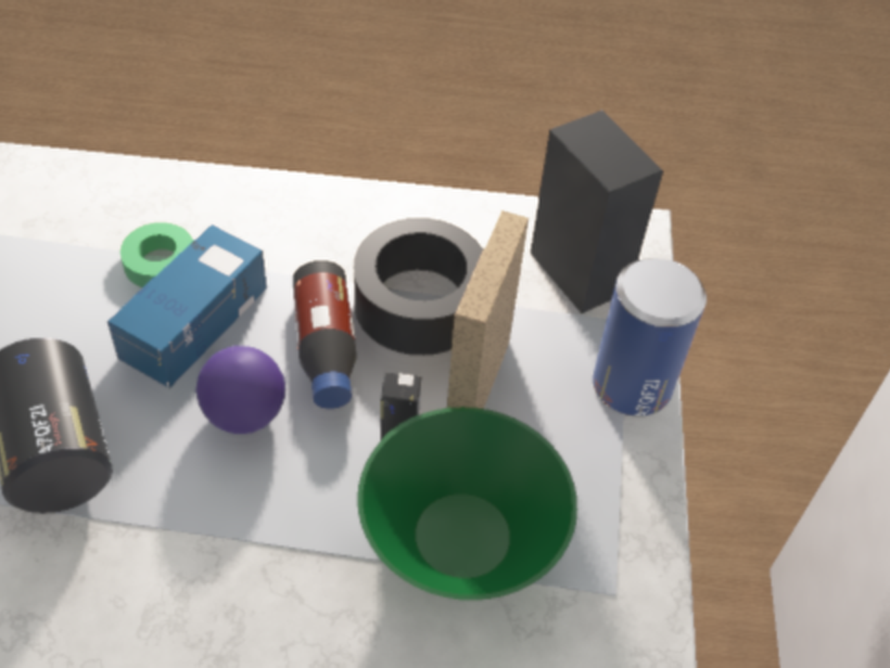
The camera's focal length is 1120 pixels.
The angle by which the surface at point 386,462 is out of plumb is 36 degrees.
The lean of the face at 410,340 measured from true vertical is 0 degrees.
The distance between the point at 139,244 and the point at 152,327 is 12.3 cm.
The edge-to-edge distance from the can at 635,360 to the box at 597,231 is 5.0 cm.
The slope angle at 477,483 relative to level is 54 degrees.
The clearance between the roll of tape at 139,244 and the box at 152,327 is 0.9 cm.
